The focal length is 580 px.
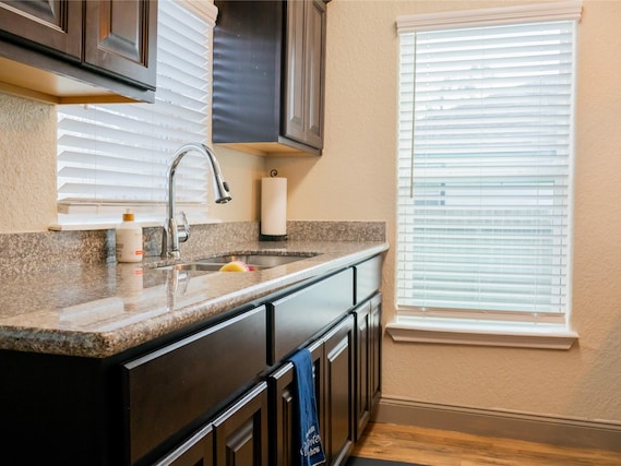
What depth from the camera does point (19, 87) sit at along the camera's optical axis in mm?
1389

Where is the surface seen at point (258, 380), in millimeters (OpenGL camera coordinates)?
(-120, -339, -1330)

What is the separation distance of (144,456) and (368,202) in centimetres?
215

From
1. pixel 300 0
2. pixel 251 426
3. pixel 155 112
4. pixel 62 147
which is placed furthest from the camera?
pixel 300 0

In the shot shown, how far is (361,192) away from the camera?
9.54 ft

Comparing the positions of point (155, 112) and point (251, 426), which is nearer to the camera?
point (251, 426)

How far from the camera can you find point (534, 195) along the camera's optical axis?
2669 millimetres

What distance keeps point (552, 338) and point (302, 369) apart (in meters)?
1.56

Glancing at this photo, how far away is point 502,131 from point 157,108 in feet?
5.19

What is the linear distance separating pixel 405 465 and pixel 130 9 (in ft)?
6.50

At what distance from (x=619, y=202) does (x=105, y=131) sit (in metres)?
2.15

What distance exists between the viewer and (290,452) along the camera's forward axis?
4.82 ft

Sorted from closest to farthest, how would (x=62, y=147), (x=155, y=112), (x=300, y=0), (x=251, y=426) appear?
(x=251, y=426) < (x=62, y=147) < (x=155, y=112) < (x=300, y=0)

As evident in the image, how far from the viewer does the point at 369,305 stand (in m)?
2.50

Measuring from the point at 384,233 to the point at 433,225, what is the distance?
0.79 ft

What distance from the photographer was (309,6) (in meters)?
2.61

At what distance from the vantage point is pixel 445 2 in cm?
274

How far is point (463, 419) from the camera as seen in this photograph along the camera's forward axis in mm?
2770

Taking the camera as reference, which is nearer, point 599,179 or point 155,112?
point 155,112

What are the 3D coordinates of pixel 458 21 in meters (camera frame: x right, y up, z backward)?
(0.69, 0.99, -2.70)

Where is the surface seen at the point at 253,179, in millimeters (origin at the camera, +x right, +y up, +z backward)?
(-282, 265, -2872)

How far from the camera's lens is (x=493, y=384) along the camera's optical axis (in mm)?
2740

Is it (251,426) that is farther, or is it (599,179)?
(599,179)
